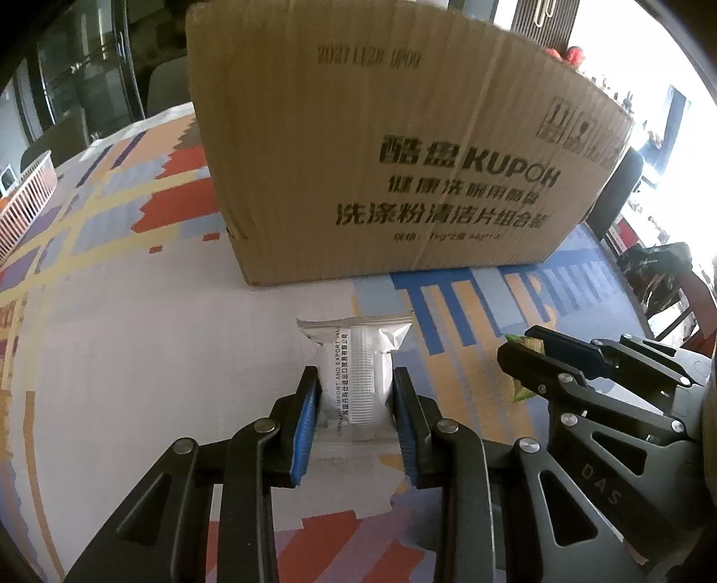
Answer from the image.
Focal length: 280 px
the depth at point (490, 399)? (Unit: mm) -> Approximately 138 millimetres.
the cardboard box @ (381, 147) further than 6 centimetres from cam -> Yes.
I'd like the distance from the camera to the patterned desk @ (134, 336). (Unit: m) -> Approximately 0.14 metres.
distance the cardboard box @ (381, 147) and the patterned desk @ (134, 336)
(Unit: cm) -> Approximately 18 centimetres.
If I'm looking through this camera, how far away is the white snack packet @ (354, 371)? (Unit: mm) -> Approximately 102 millimetres.
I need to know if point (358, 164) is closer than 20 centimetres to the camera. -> Yes.
